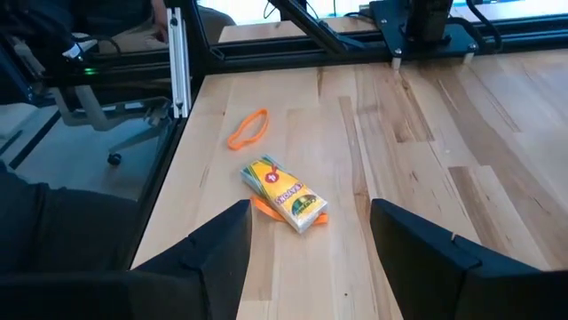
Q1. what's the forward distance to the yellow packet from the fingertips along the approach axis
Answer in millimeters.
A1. 148 mm or so.

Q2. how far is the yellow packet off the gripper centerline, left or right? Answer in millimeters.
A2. Maybe 5 mm left.

